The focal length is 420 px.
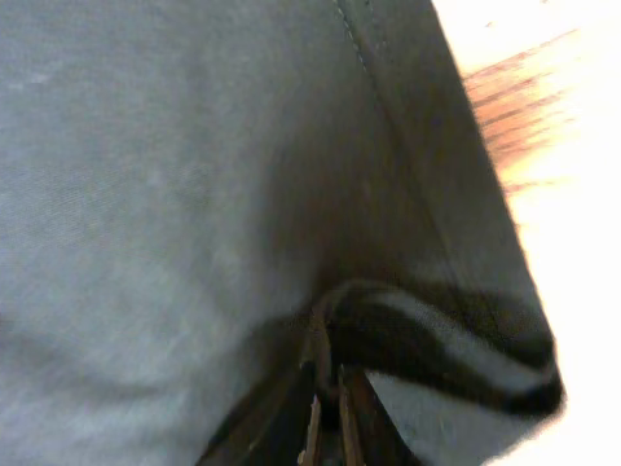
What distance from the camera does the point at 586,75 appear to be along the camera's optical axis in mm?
89

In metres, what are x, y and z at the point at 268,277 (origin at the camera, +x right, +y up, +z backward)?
(-0.011, -0.012, -0.117)

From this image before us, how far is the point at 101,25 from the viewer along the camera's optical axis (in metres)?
0.102

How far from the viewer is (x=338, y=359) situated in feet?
0.391

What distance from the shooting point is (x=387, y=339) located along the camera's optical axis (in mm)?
115

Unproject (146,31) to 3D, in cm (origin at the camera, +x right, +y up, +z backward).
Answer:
(-3.9, 4.8, -10.1)

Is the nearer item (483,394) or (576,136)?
(576,136)

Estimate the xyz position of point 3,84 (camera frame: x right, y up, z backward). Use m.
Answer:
(-0.080, 0.039, -0.112)

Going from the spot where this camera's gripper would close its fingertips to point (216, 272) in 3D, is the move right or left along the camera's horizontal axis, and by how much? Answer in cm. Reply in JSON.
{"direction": "left", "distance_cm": 3.0}

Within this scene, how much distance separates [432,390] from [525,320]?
0.033 m

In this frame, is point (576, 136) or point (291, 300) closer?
point (576, 136)

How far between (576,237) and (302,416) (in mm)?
80

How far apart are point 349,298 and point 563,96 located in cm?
7.0

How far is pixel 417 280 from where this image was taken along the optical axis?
10.9 centimetres

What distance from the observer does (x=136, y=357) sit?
133 mm

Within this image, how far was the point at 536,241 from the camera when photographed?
0.336 feet

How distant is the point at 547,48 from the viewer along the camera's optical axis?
8.8cm

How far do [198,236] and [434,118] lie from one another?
0.070 m

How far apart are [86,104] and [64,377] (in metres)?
0.088

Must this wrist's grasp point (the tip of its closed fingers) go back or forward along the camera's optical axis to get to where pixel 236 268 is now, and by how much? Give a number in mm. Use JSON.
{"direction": "forward", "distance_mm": 24}

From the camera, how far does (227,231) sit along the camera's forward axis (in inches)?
4.57

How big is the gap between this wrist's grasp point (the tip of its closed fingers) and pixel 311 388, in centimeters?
1.8

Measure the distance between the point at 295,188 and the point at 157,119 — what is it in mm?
40

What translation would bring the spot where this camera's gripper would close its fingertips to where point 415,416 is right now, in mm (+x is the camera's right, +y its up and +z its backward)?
(27, -19, -27)
